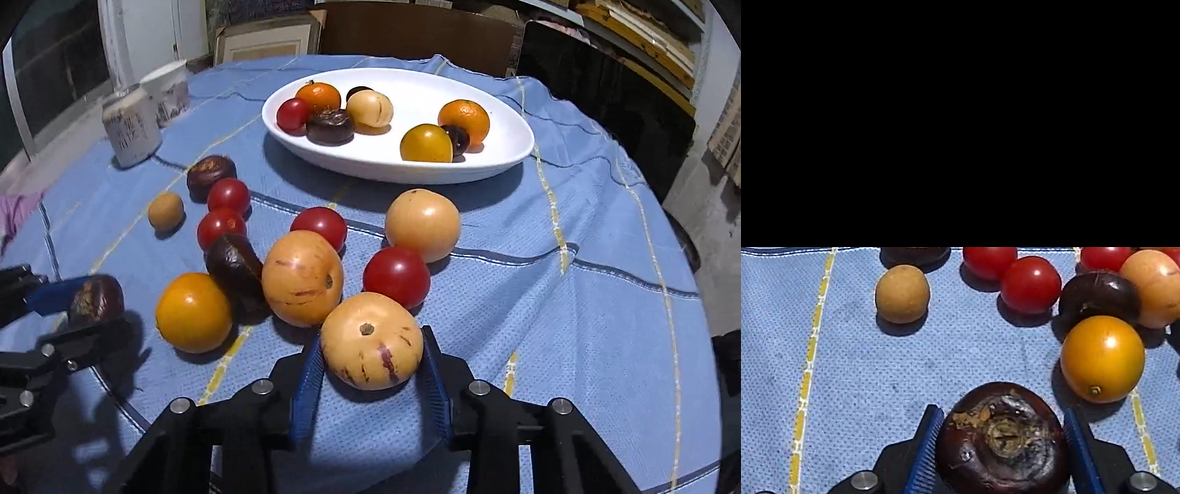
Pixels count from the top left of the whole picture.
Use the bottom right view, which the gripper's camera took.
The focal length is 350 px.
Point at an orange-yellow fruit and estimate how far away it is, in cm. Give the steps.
Pixel: (1102, 358)
Opposite edges: (1102, 315), (1102, 404)
Size in pixels = 404 - 315 = 89 px
True size: about 3.8 cm
Distance from the camera = focal length * true size / size in pixels = 350 * 3.8 / 89 = 14.9 cm
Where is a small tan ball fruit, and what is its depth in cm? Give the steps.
Pixel: (901, 294)
Opposite edges: (902, 264), (902, 325)
Size in pixels = 325 - 264 = 61 px
True size: about 2.9 cm
Distance from the camera = focal length * true size / size in pixels = 350 * 2.9 / 61 = 16.6 cm
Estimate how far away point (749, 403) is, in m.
0.137
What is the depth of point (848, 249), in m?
0.205
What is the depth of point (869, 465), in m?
0.131
